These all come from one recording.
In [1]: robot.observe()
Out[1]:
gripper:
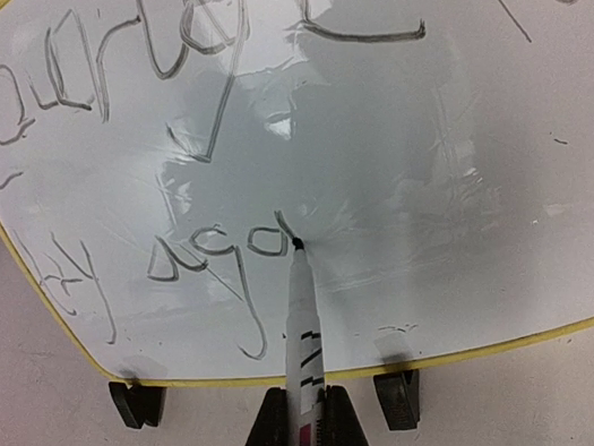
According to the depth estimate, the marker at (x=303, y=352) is 10.0 cm from the camera.
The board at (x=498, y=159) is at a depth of 11.4 cm.
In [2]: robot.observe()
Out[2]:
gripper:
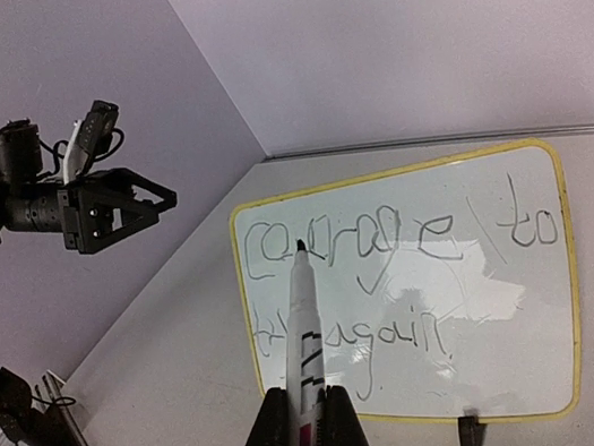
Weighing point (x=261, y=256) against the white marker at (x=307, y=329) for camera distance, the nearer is the white marker at (x=307, y=329).
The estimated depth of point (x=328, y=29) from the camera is 65.3 cm.
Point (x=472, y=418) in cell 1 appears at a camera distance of 15.9 cm.
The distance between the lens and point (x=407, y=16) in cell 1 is 9.7 cm.
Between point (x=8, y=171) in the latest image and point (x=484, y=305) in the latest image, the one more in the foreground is point (x=484, y=305) in the latest image.
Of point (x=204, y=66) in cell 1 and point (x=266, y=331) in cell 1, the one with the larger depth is point (x=266, y=331) in cell 1.
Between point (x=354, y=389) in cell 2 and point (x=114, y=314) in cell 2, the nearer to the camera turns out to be point (x=354, y=389) in cell 2.
